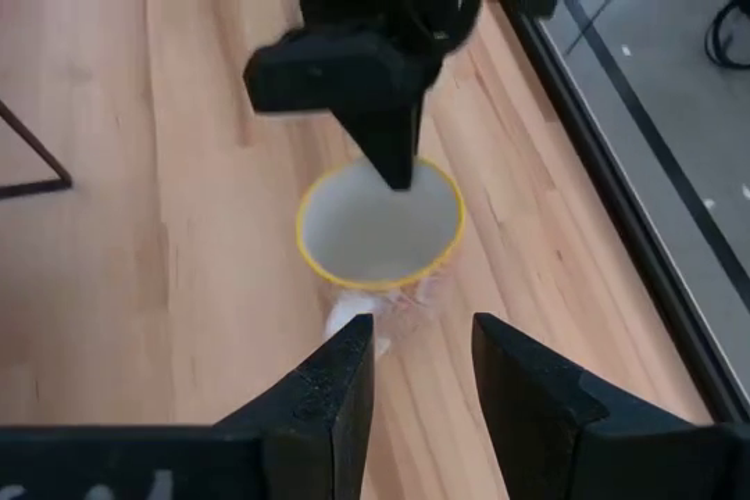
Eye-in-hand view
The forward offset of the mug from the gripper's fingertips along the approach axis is 155 mm.
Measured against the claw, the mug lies left.
